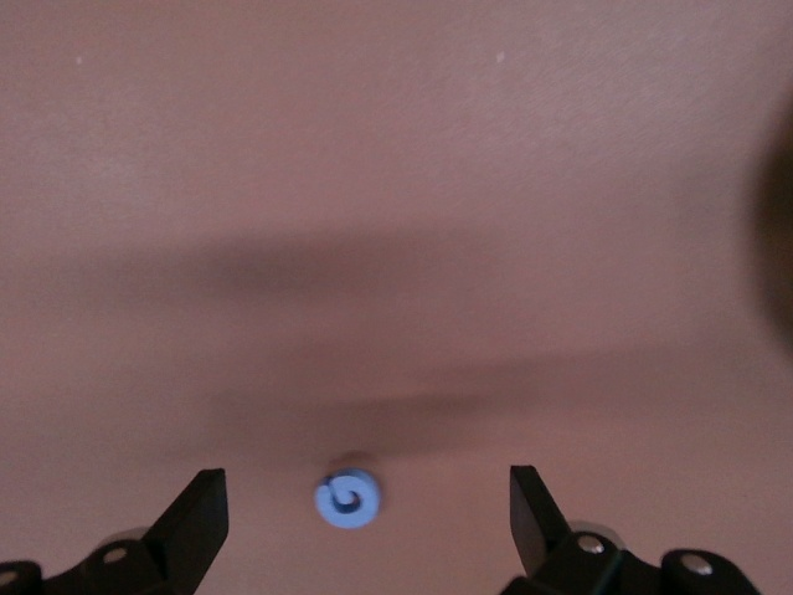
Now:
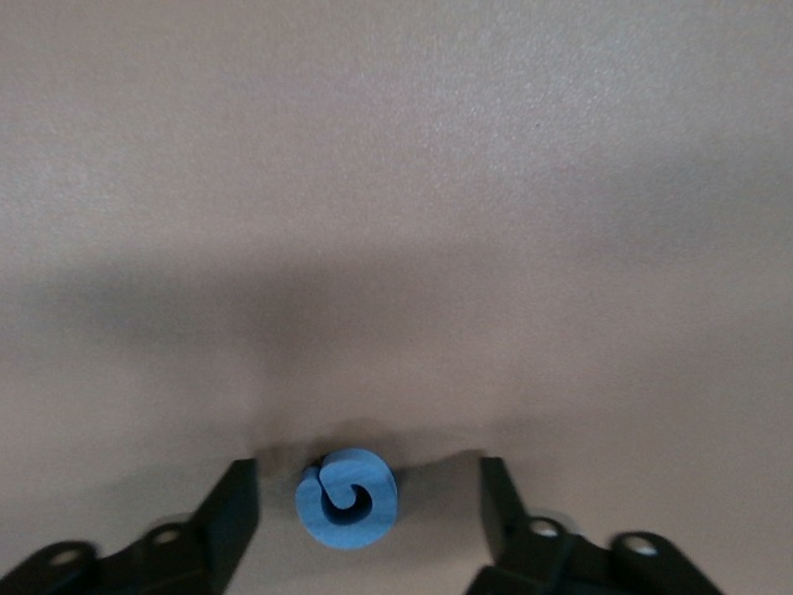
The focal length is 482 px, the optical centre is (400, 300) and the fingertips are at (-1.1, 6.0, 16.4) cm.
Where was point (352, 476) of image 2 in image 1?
[350, 486]
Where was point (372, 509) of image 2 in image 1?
[362, 506]
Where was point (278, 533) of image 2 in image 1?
[303, 514]
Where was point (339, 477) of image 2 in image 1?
[341, 485]
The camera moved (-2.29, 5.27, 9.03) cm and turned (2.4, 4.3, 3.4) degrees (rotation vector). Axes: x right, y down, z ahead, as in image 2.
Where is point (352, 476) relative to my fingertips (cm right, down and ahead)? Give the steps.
Same point in image 1: (350, 486)
Lens distortion: small
With the camera's turn undone = (350, 486) rotated by (-2.4, -4.3, -3.4) degrees = (324, 515)
Parallax in y = 515 - 476 = 39 px
Pixels from centre = 515 - 300 = 215 px
Depth = (focal length × move down - pixels from centre × move ahead) / parallax = (482 × 5.27 - 215 × 9.03) / 39 = (2540.14 - 1941.45) / 39 = 598.69 / 39 = 15.4 cm
Right of the camera = (x - centre x) × depth / focal length = (352 - 400) × 15.4 / 482 = -1.5 cm
Down from the camera = (y - centre y) × depth / focal length = (476 - 300) × 15.4 / 482 = 5.6 cm
Offset = (right, down, depth) - fingertips = (-1.5, 5.6, 15.4) - (-1.1, 6.0, 16.4) = (-0.4, -0.4, -1.0) cm
Between the fingers? yes
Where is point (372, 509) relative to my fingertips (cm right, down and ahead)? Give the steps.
Same point in image 1: (362, 506)
Lens distortion: small
With the camera's turn undone = (362, 506) rotated by (-2.4, -4.3, -3.4) degrees = (338, 535)
Parallax in x = 338 - 372 = -34 px
Pixels from centre = 338 - 400 = -62 px
Depth = (focal length × move right - pixels from centre × move ahead) / parallax = (482 × (-2.29) - (-62) × 9.03) / (-34) = (-1103.78 - (-559.86)) / (-34) = -543.92 / (-34) = 16.0 cm
Right of the camera = (x - centre x) × depth / focal length = (372 - 400) × 16.0 / 482 = -0.9 cm
Down from the camera = (y - centre y) × depth / focal length = (509 - 300) × 16.0 / 482 = 6.9 cm
Offset = (right, down, depth) - fingertips = (-0.9, 6.9, 16.0) - (-1.1, 6.0, 16.4) = (0.2, 0.9, -0.4) cm
Between the fingers? yes
